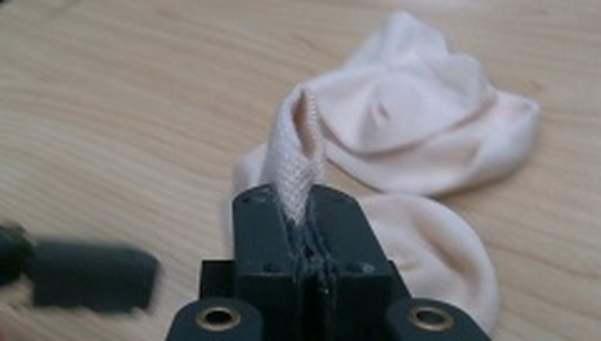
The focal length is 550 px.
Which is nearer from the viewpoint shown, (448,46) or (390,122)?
(390,122)

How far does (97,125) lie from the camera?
308 mm

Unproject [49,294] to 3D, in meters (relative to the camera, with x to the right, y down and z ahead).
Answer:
(-0.078, 0.039, 0.163)

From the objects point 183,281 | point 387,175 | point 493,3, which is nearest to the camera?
point 183,281

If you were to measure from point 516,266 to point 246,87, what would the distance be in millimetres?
172

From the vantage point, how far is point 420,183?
9.19 inches

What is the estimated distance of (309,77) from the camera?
1.005 ft

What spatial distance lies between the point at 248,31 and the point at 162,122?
9.1 cm

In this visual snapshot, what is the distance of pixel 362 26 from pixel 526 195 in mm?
153

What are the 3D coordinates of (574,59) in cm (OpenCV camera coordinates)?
(13.1, -5.3, 28.1)

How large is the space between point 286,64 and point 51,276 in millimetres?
197

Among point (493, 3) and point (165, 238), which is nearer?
point (165, 238)

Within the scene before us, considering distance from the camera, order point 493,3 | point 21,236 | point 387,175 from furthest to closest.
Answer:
point 493,3 > point 387,175 > point 21,236

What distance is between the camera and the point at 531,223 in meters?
0.217

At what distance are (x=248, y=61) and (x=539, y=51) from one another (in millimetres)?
154

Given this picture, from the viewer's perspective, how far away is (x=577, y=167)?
23.2 centimetres

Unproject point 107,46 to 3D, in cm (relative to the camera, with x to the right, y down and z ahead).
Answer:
(-13.3, -8.5, 37.1)

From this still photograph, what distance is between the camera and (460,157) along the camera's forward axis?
23.2cm

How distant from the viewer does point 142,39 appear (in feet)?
1.210

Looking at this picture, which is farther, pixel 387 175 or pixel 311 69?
pixel 311 69

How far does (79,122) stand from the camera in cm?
31.3

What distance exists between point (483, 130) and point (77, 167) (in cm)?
20.1

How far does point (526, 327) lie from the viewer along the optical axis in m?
0.187
